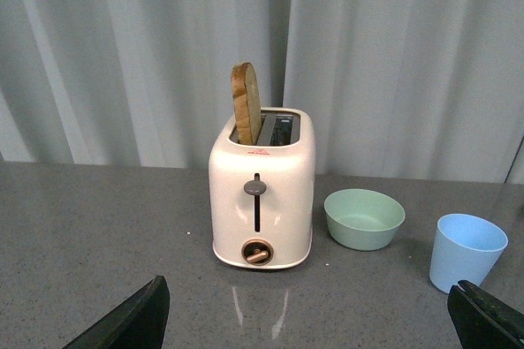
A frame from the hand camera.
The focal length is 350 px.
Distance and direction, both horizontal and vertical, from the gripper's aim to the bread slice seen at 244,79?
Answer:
Left: 44 mm and up: 2 mm.
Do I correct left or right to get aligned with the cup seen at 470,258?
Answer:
Right.
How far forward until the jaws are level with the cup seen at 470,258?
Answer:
242 mm.
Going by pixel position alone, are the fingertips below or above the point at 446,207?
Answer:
Below.
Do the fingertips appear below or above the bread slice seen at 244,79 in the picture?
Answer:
Below.
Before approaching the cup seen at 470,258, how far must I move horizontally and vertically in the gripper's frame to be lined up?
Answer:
Right: 213 mm and down: 169 mm.
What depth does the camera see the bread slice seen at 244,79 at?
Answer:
413 mm.
